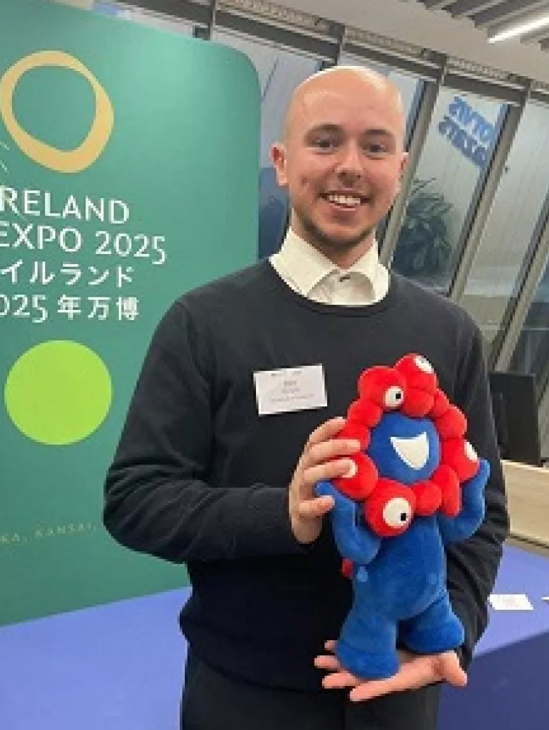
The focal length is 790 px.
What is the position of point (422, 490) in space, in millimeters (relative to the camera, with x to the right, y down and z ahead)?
(163, 139, 873)

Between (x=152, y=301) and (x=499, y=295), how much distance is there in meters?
5.95

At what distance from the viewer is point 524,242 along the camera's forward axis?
24.9 feet

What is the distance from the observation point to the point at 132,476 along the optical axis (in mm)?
995

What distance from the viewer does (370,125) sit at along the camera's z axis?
1039mm

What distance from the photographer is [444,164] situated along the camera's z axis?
6775 mm

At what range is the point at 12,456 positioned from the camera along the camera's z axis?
2.07 metres

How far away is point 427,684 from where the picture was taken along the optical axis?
0.98 metres

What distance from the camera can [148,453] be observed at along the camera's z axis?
1003mm

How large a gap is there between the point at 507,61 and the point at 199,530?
5.93 m

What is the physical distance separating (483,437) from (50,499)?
1356mm

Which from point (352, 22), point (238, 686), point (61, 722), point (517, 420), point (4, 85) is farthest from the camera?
point (352, 22)

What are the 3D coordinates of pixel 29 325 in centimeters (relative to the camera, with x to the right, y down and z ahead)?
(-65, -10, 208)

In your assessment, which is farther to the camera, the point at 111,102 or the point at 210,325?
the point at 111,102

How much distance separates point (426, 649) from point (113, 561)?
4.75 feet

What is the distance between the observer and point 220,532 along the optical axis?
0.92 m

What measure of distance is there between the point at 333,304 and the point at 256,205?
152cm

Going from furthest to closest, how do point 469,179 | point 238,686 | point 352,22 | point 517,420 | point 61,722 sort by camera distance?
point 469,179, point 352,22, point 517,420, point 61,722, point 238,686

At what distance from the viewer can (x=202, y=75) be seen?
2.37 meters

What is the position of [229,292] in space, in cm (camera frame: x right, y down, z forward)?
(-6, -10, 109)

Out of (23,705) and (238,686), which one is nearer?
(238,686)

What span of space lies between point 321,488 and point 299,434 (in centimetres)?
20

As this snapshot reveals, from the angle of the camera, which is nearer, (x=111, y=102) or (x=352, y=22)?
(x=111, y=102)
